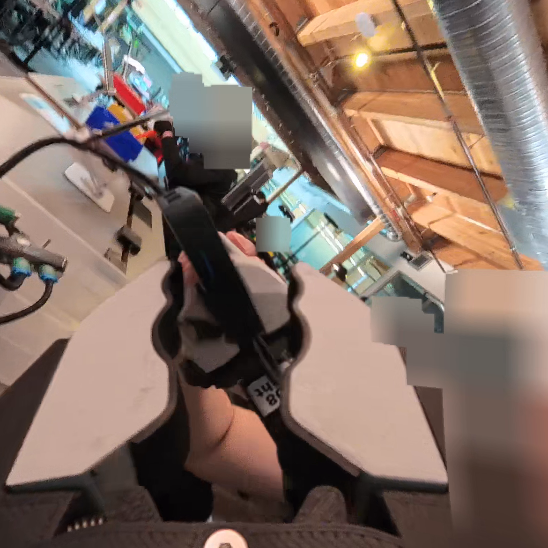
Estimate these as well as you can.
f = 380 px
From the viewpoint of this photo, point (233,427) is 45.9cm away.
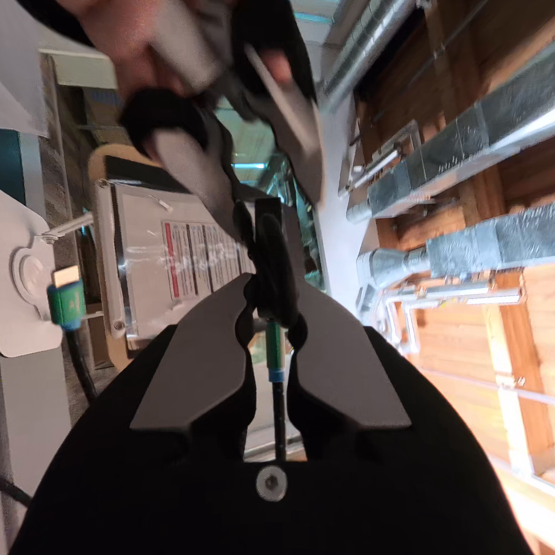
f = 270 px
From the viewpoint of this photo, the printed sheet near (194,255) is 44.0cm away.
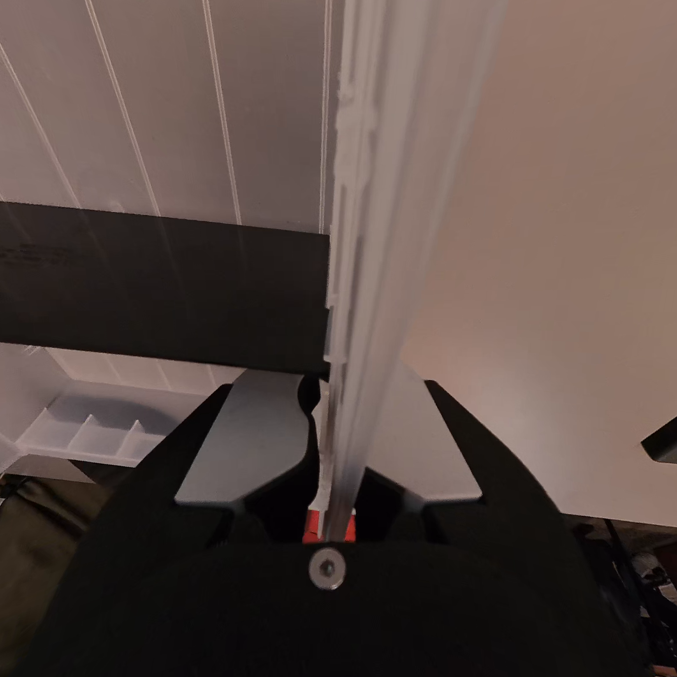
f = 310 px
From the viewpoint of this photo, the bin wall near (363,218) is 4.6cm away.
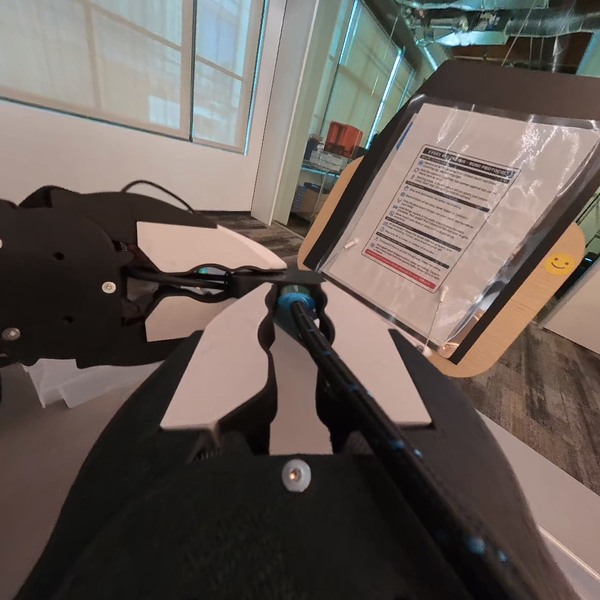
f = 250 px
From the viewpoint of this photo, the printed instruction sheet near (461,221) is 34.0cm away.
